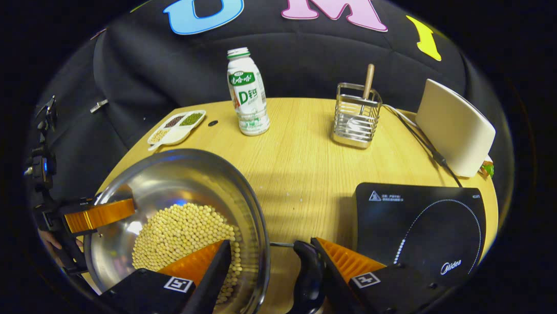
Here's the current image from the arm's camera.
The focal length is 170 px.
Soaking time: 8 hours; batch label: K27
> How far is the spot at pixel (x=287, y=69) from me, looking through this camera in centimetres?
The camera is separated from the spot at pixel (x=287, y=69) by 50.2 cm.
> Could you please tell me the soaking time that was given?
8 hours
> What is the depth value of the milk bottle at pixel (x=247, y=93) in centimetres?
From the viewpoint of this photo, the milk bottle at pixel (x=247, y=93) is 27.0 cm away.
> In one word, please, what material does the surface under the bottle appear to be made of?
Wood
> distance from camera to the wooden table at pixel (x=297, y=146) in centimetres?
In this image, the depth of the wooden table at pixel (x=297, y=146) is roughly 29.9 cm.
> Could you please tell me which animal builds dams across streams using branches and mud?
The beaver
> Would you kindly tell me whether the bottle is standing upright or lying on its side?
Standing upright
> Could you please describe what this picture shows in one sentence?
Robot grippers with orange pads reach over a wooden table holding a metal pan of pale round beans, a white and green bottle, a wire basket, a black cooktop and a white appliance-like object.
